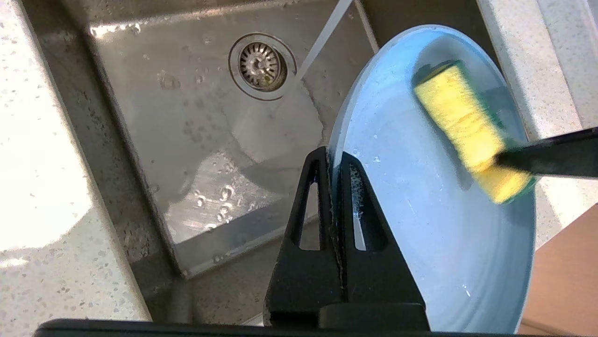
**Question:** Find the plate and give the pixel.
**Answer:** (420, 210)

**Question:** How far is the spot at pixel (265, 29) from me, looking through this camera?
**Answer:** About 512 millimetres.

